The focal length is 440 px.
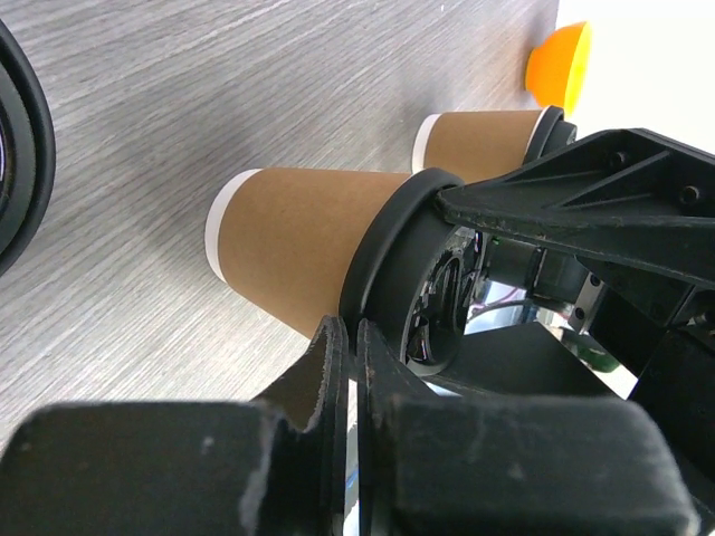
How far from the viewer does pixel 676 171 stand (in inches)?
5.72

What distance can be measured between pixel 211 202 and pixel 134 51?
66mm

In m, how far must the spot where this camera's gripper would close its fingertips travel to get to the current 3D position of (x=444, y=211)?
0.050

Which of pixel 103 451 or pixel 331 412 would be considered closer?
pixel 103 451

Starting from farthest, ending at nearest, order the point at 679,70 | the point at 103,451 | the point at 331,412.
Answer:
the point at 679,70, the point at 331,412, the point at 103,451

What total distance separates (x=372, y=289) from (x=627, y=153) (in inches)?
4.28

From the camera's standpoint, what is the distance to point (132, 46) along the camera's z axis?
0.490 feet

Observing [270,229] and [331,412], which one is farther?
[270,229]

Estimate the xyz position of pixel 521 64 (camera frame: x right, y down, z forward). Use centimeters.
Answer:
(19.5, -24.7, 52.1)

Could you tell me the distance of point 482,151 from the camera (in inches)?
12.20

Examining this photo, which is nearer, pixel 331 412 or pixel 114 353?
pixel 331 412

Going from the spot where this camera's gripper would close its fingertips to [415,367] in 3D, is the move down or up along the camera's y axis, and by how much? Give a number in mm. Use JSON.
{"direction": "down", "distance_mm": 19}

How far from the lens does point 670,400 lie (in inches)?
6.41

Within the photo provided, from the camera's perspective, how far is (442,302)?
17.8cm

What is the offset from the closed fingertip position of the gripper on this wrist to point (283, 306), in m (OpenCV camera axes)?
(-0.027, -0.004, 0.026)

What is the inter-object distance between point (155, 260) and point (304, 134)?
0.104 meters

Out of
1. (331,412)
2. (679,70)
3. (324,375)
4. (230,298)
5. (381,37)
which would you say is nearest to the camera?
(331,412)

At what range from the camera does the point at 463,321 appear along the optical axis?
0.650ft

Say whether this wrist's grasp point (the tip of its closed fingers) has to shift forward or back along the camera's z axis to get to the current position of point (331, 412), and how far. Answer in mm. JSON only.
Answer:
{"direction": "back", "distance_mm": 78}

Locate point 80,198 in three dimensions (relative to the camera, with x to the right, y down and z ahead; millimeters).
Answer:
(-95, -25, 149)

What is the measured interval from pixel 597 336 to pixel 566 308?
13.77 inches

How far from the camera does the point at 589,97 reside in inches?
27.21

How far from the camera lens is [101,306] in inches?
6.54

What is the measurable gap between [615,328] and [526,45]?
17.60 inches

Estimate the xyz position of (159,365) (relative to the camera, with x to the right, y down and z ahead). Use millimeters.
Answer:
(-90, 43, 197)

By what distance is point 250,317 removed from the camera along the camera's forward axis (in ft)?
0.788

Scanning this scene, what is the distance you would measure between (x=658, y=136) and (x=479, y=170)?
0.161 m
